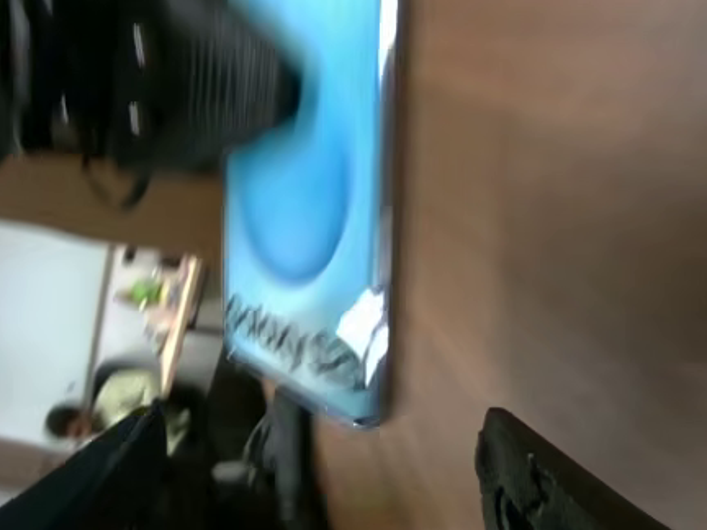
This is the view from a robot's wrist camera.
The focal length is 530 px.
Operator: In gripper coordinates, how is the phone near (301, 190) offset from the fingertips? (Unit: inches)
Robot: Left: 0.2 inches, up: 1.1 inches, forward: 1.8 inches
